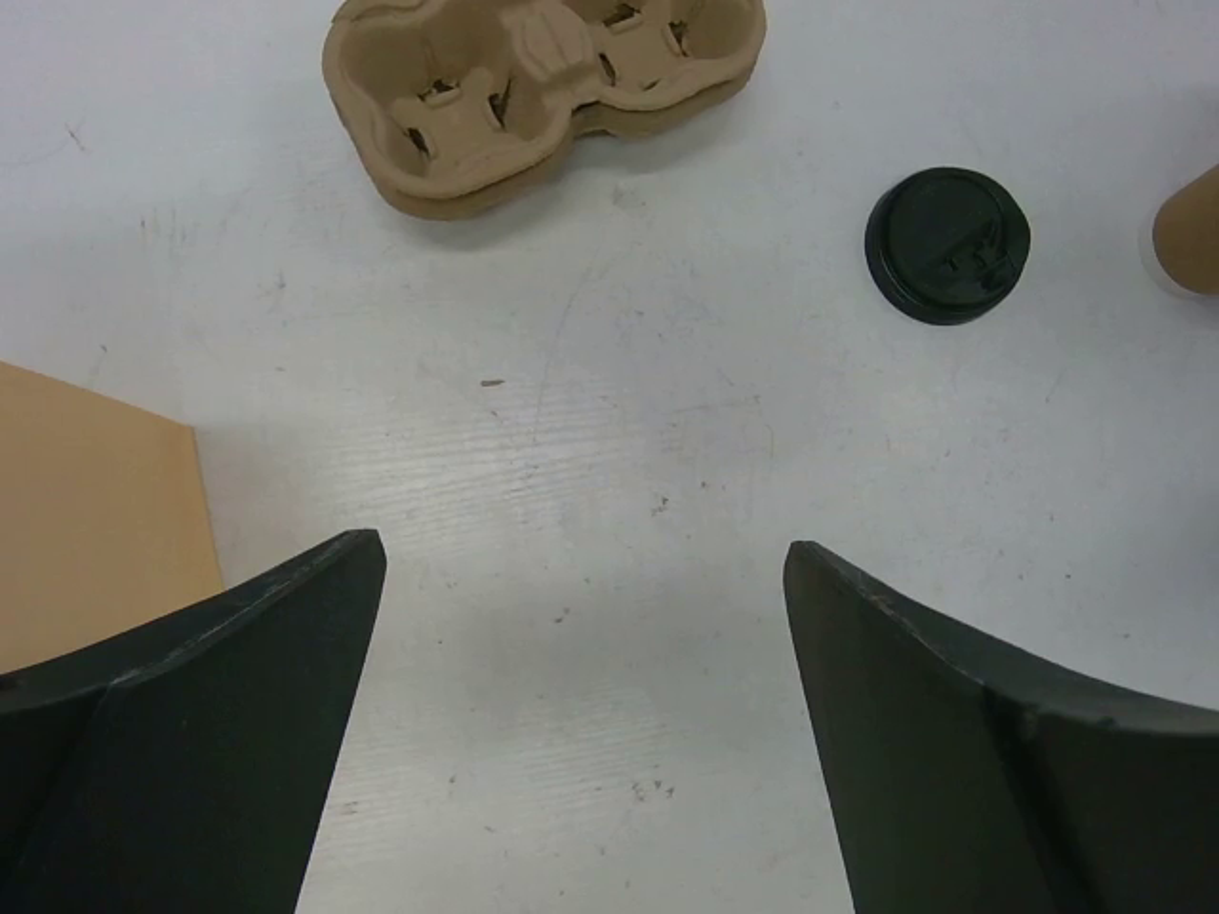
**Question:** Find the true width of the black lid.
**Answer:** 9.0 centimeters

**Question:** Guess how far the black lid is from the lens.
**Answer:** 41.9 centimeters

